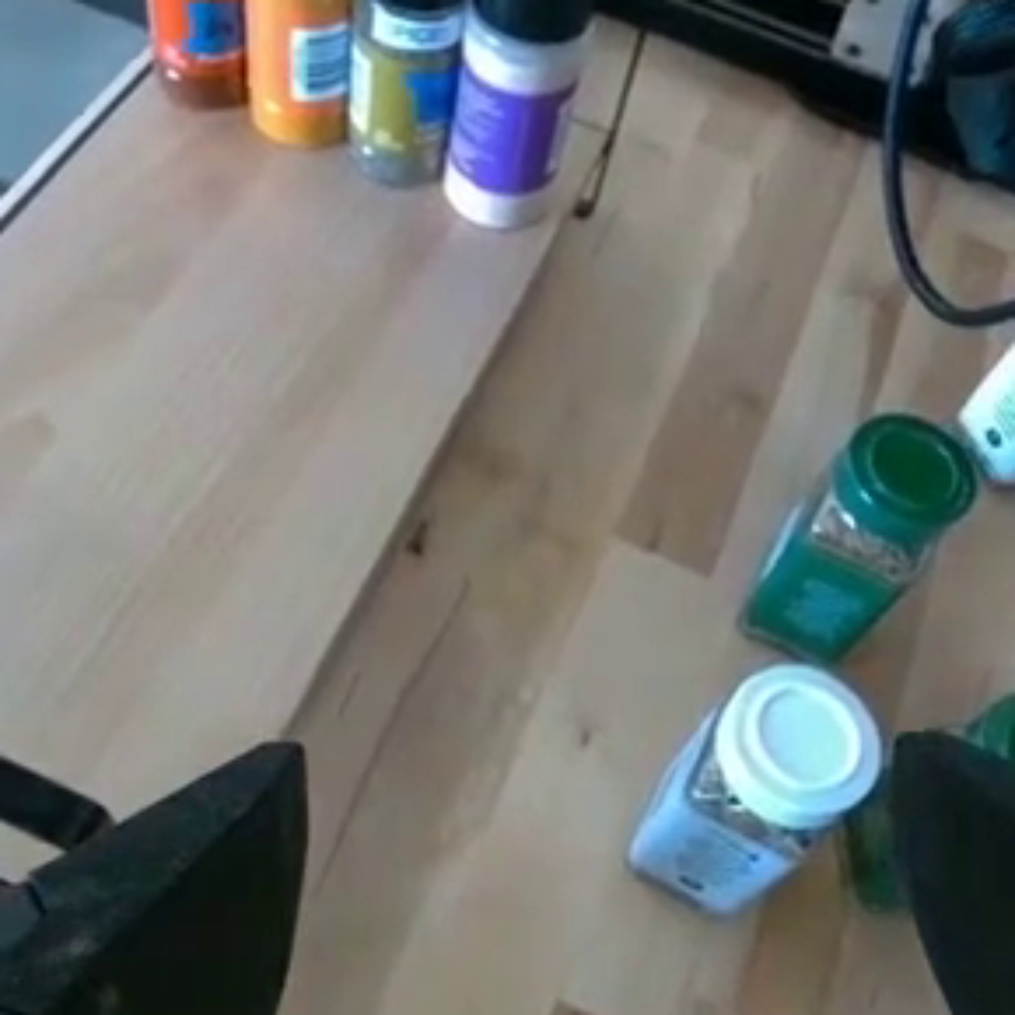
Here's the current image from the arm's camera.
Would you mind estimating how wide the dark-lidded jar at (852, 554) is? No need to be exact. 45 mm
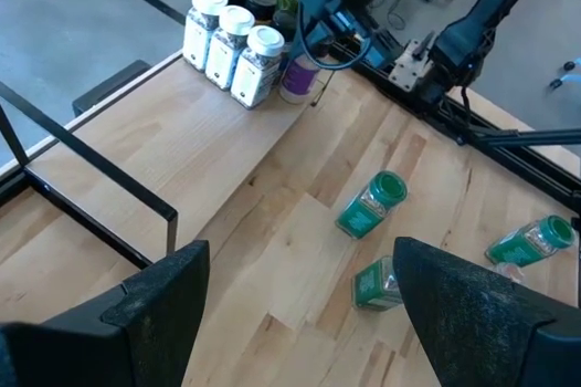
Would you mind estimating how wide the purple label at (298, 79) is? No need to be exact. 40 mm
